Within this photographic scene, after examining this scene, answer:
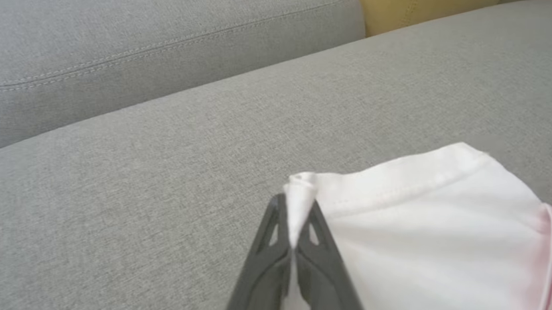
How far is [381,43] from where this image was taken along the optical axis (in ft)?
1.138

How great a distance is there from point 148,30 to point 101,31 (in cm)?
4.8

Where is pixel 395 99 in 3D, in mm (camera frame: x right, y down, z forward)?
(100, -47, 268)

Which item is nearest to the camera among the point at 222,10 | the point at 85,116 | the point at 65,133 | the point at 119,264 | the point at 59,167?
the point at 119,264

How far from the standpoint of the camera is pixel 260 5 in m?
0.436

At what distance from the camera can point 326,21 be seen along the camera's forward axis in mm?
485

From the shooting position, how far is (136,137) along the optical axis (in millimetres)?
240

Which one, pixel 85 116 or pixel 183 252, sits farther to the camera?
pixel 85 116

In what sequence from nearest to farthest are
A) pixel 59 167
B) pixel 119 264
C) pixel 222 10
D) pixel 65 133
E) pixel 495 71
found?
1. pixel 119 264
2. pixel 59 167
3. pixel 65 133
4. pixel 495 71
5. pixel 222 10

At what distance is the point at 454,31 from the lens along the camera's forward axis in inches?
14.66

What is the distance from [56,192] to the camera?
201 millimetres

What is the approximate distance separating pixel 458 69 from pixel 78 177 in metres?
0.328

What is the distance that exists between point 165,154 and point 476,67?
295 millimetres

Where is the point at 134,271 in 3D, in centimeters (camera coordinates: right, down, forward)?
(-7.3, 6.0, 16.5)

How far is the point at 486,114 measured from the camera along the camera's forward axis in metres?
0.255

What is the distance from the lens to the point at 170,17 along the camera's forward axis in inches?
15.45

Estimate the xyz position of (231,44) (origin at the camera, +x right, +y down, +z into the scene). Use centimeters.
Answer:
(-5.5, -13.9, 41.7)

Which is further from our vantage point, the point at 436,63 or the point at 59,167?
the point at 436,63

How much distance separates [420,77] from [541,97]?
0.109 m

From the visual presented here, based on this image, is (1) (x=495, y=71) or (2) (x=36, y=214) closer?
(2) (x=36, y=214)

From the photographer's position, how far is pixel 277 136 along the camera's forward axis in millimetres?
234

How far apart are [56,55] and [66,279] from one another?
274 mm

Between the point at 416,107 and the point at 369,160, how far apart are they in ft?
0.254
